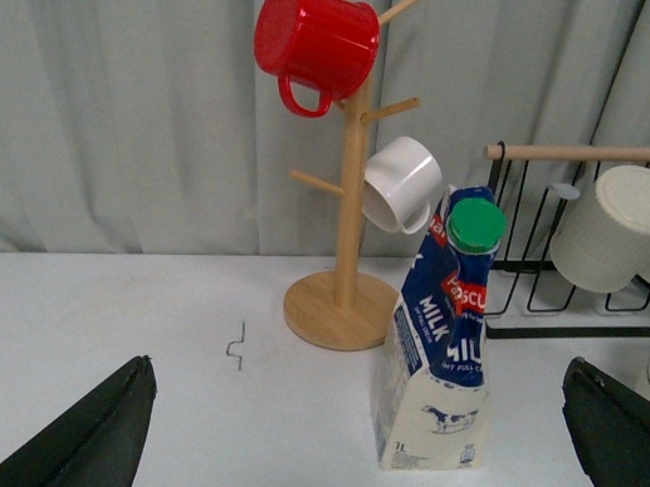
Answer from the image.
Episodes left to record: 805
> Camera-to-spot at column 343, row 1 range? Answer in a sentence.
The depth of the spot at column 343, row 1 is 0.37 m.
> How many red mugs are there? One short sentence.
There is one red mug.
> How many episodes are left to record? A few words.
805 episodes
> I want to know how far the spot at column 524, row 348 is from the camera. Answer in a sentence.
Measured from the camera, the spot at column 524, row 348 is 0.50 m away.
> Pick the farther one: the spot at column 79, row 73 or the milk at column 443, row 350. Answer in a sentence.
As for the spot at column 79, row 73 and the milk at column 443, row 350, the farther away is the spot at column 79, row 73.
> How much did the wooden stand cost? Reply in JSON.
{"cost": null, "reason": "can't tell from the photo"}
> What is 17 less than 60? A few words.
It's 43
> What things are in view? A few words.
Milk carton, mugs, wooden mug stand, black rack, curtain
